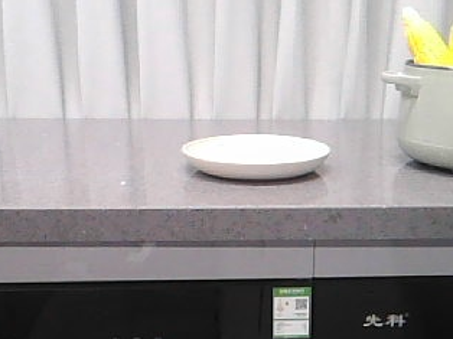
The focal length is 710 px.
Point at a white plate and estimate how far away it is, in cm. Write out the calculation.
Position in the image: (293, 162)
Endpoints: (186, 157), (326, 157)
Size in pixels = 326 - 186 = 140 px
Real size ≈ 17.6 cm
Depth = focal length · real size / size in pixels = 710 · 17.6 / 140 = 89.3 cm
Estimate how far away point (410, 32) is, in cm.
97.0
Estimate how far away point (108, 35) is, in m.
1.325
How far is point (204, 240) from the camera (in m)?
0.794
